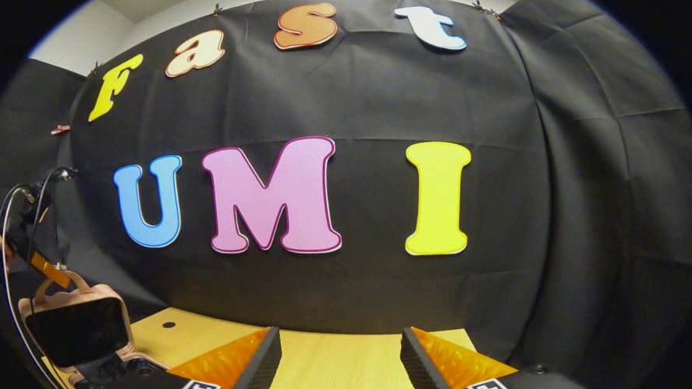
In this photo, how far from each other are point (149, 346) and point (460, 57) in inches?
55.56

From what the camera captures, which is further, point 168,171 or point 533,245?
point 168,171

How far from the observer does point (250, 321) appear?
2.189 ft

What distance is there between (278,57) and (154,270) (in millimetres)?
924

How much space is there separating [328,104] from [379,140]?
0.565 feet

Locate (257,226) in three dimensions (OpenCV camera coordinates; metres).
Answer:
(-0.231, 0.092, 0.619)

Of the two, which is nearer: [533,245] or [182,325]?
[533,245]

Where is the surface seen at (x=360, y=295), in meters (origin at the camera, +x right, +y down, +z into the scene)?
(0.041, 0.299, 0.607)

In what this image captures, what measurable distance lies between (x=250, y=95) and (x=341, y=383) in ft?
2.894

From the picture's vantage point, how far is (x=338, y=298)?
2.012ft

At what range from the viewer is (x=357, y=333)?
0.627 m

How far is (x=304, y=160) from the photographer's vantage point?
0.610m

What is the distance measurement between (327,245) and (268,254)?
16.5 cm

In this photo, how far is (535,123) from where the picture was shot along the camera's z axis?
0.563 metres

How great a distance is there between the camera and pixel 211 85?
0.644 m

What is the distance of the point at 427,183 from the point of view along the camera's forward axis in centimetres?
58.9

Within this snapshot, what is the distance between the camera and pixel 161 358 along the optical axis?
0.419 metres

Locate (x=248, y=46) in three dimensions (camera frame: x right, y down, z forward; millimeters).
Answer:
(-308, -566, 640)

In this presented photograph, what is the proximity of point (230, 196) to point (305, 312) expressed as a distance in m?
0.424

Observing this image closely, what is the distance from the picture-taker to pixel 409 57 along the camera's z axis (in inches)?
23.60
